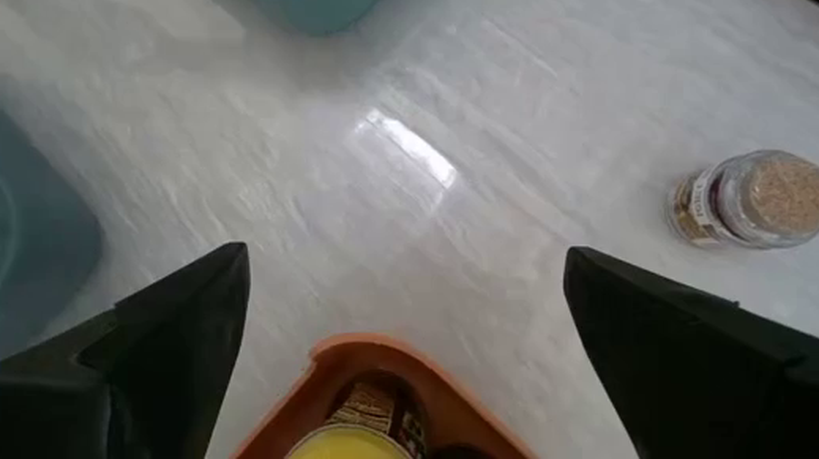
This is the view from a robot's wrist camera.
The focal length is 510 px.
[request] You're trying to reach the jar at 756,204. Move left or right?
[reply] Right.
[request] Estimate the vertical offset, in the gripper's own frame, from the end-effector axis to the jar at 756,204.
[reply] 2.4 cm down.
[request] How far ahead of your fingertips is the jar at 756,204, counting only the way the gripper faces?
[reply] 8.8 cm.
